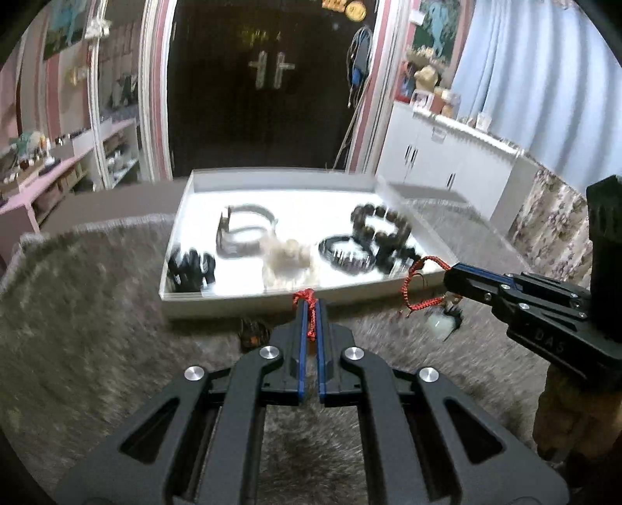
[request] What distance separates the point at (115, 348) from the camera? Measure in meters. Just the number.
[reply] 0.145
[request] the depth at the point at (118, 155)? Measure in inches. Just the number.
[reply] 54.1
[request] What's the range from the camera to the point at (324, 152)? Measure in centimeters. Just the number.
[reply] 182.6
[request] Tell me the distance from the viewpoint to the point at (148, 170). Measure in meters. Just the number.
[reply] 1.216
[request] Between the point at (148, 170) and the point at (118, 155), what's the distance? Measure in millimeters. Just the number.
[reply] 615
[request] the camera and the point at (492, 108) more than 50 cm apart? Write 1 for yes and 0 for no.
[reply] 1
